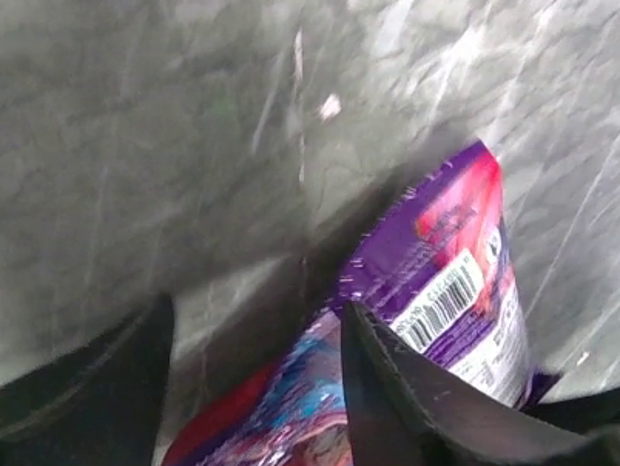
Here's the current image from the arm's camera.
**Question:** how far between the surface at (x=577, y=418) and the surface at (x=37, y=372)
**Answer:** The Euclidean distance from the surface at (x=577, y=418) to the surface at (x=37, y=372) measures 0.207m.

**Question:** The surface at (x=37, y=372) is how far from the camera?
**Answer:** From where the picture was taken, the surface at (x=37, y=372) is about 0.093m away.

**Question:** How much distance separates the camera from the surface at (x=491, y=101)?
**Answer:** The distance from the camera to the surface at (x=491, y=101) comes out to 0.182m.

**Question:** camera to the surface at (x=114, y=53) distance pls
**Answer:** The distance from the camera to the surface at (x=114, y=53) comes out to 0.113m.

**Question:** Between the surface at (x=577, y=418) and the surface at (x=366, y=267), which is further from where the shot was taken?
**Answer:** Of the surface at (x=366, y=267) and the surface at (x=577, y=418), the one farther from the camera is the surface at (x=577, y=418).

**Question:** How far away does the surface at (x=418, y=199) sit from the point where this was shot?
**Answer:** The z-distance from the camera to the surface at (x=418, y=199) is 0.165m.

